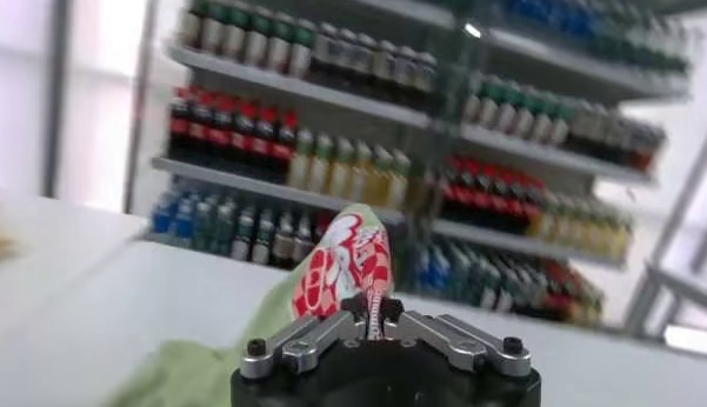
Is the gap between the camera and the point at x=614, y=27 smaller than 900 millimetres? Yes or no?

No.

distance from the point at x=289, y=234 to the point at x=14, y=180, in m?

1.520 metres.

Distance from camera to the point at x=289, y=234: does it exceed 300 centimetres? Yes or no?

No.

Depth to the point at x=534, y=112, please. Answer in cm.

147.1 centimetres.

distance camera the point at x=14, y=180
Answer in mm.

1872 millimetres.

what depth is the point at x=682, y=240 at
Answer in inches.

92.6 inches.

